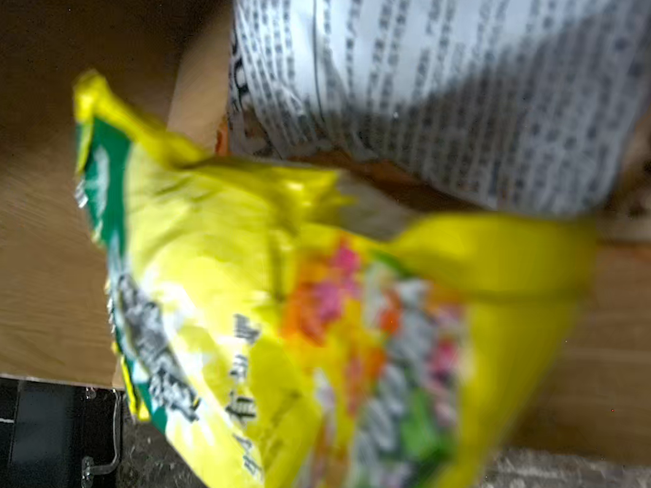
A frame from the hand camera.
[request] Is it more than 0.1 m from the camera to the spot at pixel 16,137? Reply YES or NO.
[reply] YES
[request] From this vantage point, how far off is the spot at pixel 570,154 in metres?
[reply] ~0.084 m
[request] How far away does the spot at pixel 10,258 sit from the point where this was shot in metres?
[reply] ~0.196 m
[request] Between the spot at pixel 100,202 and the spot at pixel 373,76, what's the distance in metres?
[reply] ~0.072 m
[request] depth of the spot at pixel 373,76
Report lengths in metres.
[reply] ~0.099 m
